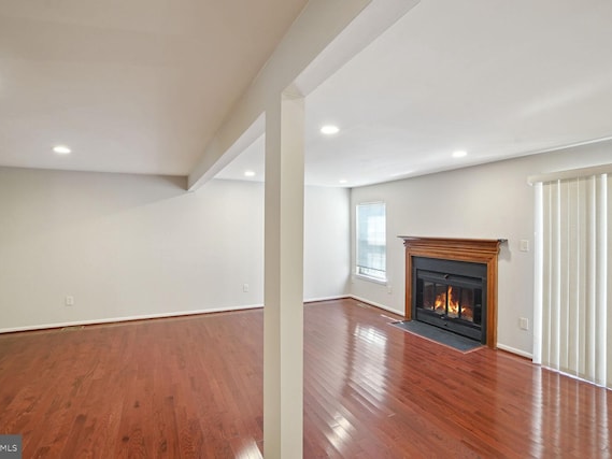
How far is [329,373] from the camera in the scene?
3061 mm

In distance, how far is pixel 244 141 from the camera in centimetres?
210

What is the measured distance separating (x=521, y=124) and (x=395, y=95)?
1327 millimetres

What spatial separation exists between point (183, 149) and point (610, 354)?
4693mm

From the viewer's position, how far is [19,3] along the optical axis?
1.04 metres

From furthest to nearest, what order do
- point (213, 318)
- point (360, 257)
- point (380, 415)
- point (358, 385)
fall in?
point (360, 257)
point (213, 318)
point (358, 385)
point (380, 415)

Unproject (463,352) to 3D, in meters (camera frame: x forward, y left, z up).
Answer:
(3.70, -1.90, -1.49)

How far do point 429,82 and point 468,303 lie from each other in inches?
139

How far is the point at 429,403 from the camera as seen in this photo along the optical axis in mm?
2563

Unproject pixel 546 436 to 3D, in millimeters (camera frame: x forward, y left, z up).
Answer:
(2211, -1719, -1486)

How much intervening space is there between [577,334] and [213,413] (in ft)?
11.9

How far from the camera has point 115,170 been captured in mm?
4361

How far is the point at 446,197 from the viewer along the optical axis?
14.8 feet

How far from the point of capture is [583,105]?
7.00ft

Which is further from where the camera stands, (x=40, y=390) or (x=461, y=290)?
(x=461, y=290)

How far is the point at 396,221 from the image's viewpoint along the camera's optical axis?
5382 millimetres

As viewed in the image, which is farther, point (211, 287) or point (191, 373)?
point (211, 287)

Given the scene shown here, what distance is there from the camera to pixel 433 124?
2458 mm

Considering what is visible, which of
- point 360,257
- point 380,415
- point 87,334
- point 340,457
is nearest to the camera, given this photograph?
point 340,457

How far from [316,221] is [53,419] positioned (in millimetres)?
4773

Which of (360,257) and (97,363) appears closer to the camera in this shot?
(97,363)

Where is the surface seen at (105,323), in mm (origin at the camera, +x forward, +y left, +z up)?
(4471, 3133, -1461)

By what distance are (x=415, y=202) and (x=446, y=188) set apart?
0.58 metres
